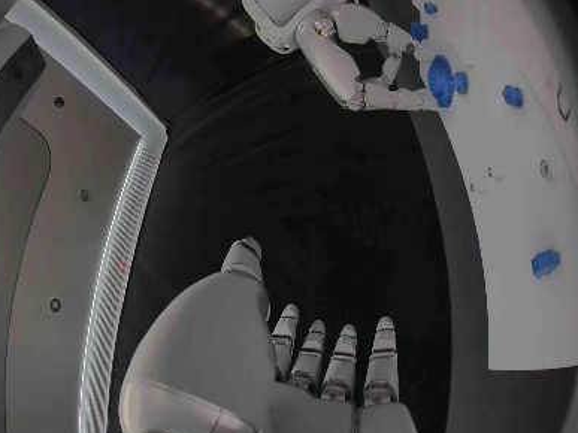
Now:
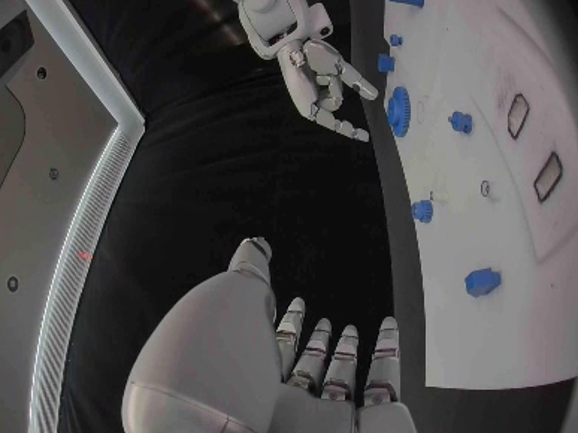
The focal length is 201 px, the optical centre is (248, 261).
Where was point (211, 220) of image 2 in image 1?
[247, 217]
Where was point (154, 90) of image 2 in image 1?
[172, 97]
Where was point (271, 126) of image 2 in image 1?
[296, 112]
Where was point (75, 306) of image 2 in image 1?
[117, 319]
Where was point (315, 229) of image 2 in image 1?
[356, 213]
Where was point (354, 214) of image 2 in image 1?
[394, 192]
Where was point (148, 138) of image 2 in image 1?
[172, 144]
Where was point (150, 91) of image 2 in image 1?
[168, 99]
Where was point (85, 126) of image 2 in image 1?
[109, 144]
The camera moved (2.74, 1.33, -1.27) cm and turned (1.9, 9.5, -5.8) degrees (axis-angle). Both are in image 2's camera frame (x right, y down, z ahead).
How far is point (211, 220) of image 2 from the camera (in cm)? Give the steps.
Match in image 1: (247, 217)
Lens distortion: too large to triangulate
Depth ≈ 80.7 cm
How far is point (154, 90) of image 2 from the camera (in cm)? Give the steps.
Match in image 1: (172, 97)
Lens distortion: too large to triangulate
Depth ≈ 120.6 cm
